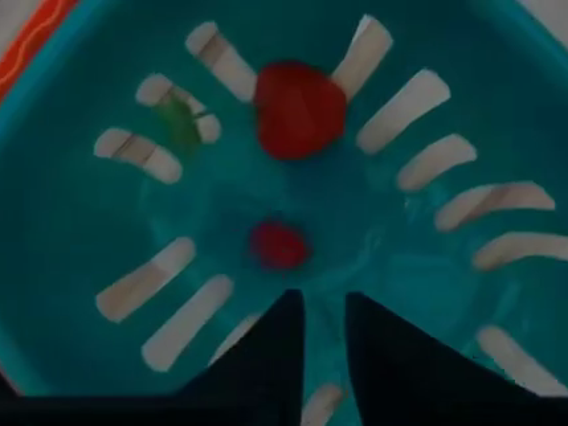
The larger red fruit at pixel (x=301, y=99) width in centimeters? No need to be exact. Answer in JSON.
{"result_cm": 4}
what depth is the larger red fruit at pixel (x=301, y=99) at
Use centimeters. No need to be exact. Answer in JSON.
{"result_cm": 18}
